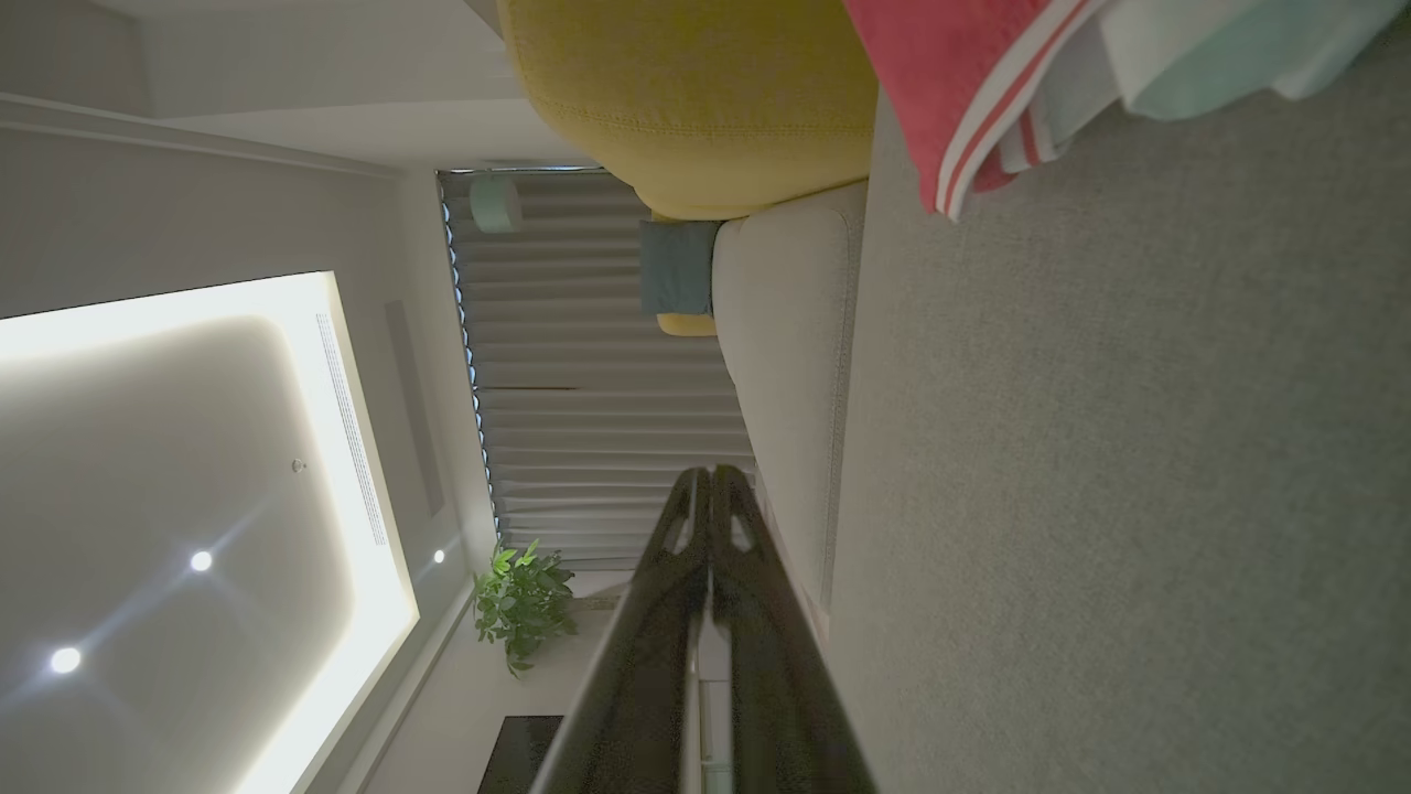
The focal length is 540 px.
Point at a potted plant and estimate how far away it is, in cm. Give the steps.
Pixel: (521, 591)
Endpoints: (480, 633), (562, 570)
Size in the image = sqrt((562 - 480)^2 + (633 - 570)^2) = 103 px
True size ≈ 68.5 cm
Distance from the camera = focal length * true size / size in the image = 540 * 68.5 / 103 = 359.1 cm
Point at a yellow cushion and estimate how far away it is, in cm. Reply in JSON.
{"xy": [708, 92], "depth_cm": 46.5}
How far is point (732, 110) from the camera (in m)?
0.477
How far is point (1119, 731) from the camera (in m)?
0.154
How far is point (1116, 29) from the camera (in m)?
0.100
